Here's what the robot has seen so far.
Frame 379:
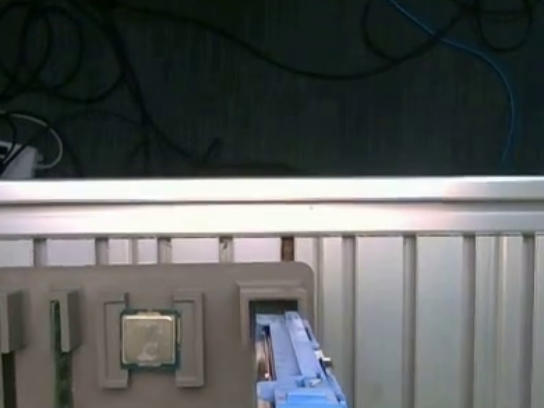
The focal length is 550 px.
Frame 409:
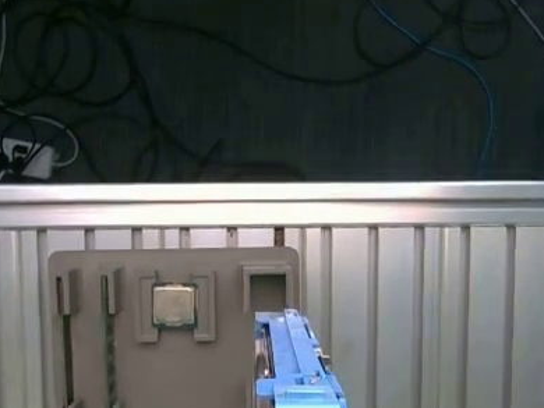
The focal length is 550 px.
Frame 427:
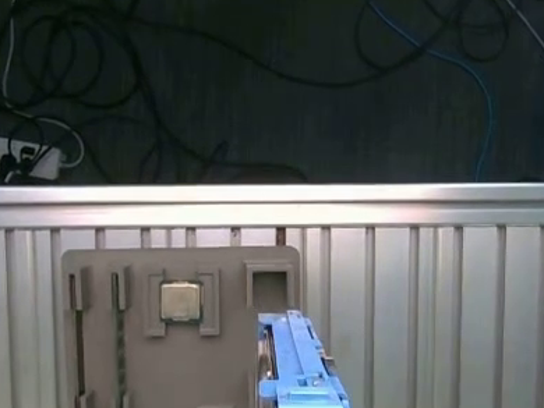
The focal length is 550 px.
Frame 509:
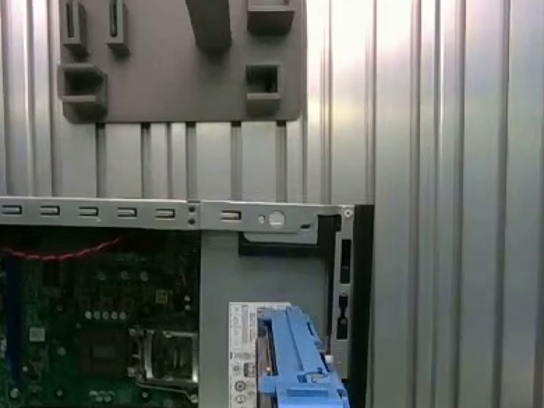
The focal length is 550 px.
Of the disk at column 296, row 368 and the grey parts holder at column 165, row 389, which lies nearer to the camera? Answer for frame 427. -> the disk
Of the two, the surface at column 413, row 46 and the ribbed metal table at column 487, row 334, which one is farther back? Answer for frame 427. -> the surface at column 413, row 46
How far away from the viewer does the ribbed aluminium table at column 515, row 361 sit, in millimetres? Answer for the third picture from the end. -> approximately 471 millimeters
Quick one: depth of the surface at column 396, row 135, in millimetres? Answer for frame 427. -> approximately 1311 millimeters
